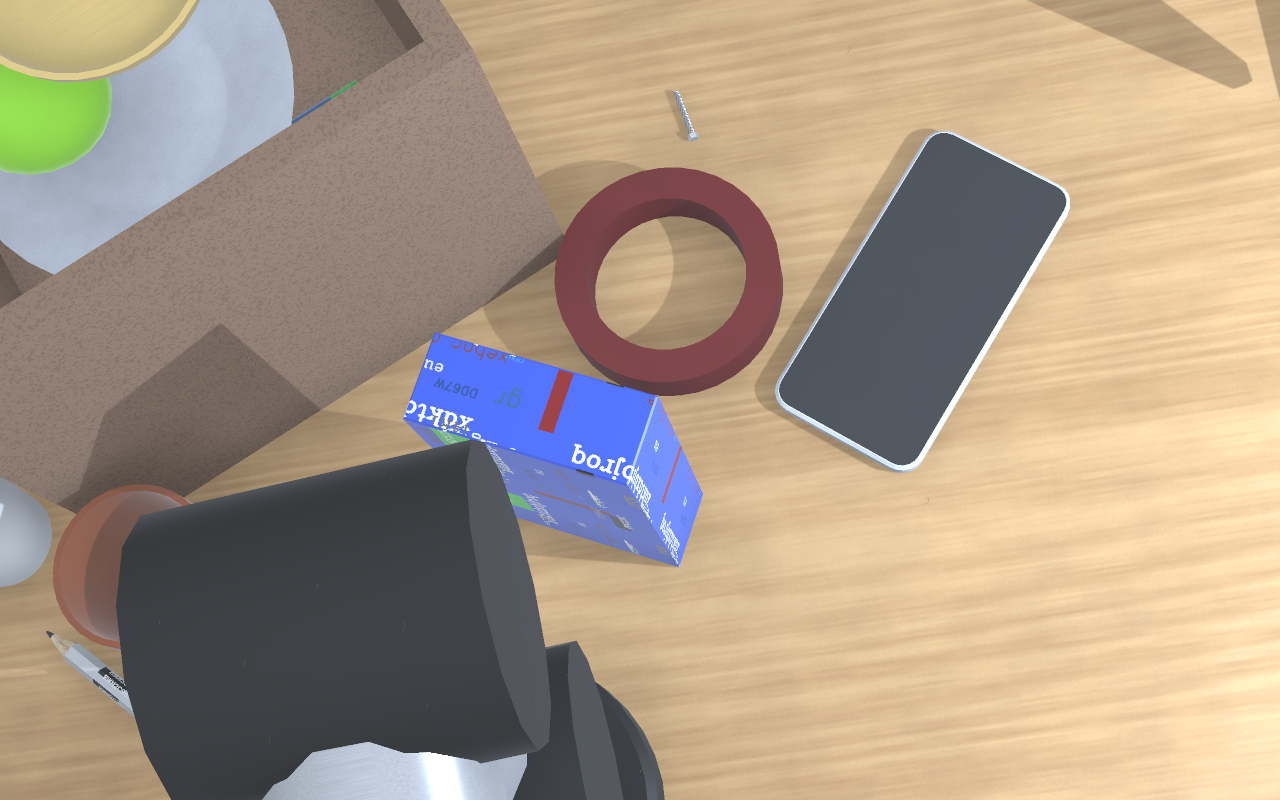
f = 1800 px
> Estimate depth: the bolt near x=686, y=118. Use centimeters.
89.5 cm.
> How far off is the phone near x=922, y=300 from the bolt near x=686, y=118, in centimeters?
15.1 cm.
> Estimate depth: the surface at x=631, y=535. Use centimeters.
79.1 cm.
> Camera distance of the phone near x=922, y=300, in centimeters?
84.9 cm.
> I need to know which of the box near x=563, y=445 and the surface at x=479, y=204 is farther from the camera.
The surface at x=479, y=204.
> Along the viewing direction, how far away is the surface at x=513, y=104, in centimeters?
91.4 cm.
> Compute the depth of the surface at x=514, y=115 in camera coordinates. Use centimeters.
91.2 cm.
